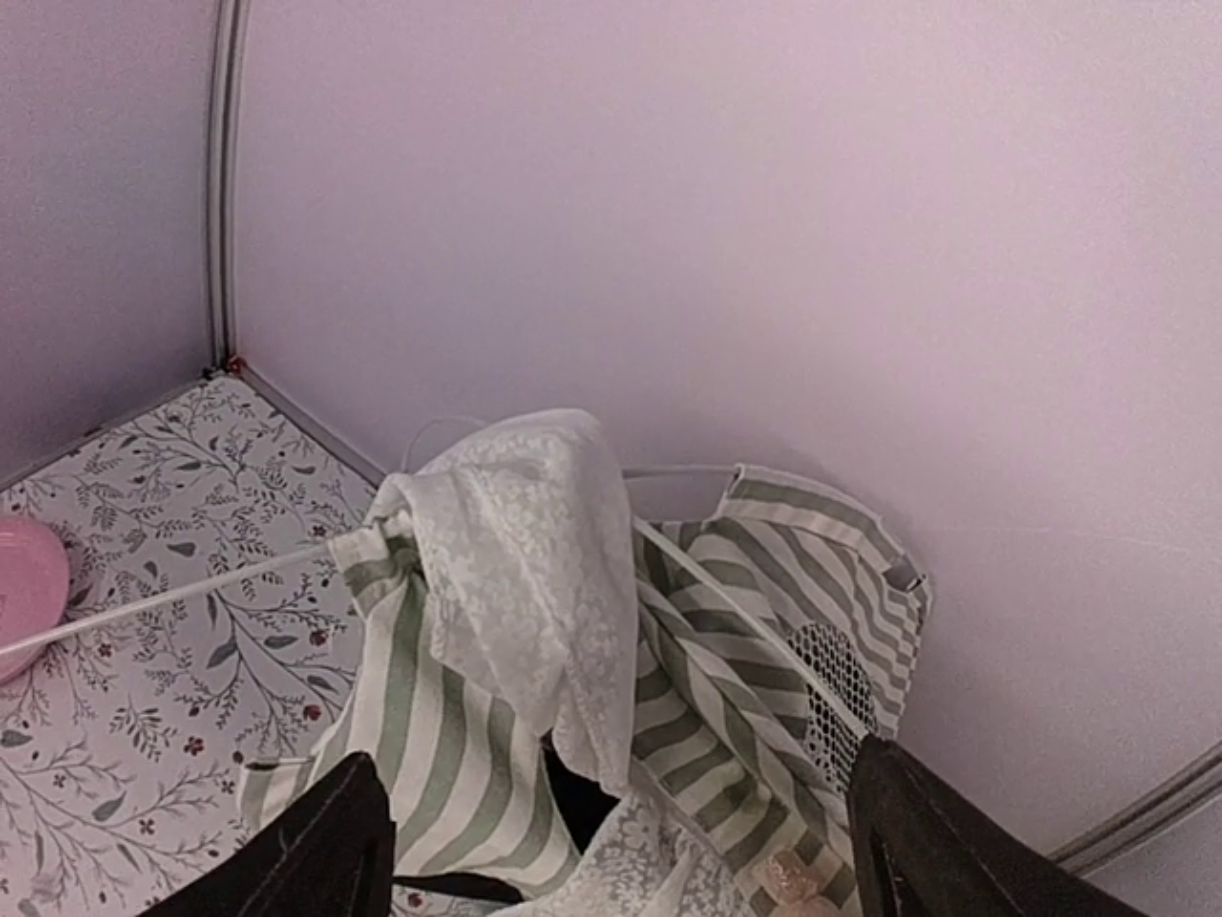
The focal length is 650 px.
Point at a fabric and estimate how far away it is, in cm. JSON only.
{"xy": [520, 511], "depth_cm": 15.9}
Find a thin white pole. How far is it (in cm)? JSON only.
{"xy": [302, 554], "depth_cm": 56.8}
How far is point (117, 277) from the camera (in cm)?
58.7
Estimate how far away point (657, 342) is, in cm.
47.3
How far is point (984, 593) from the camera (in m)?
0.425
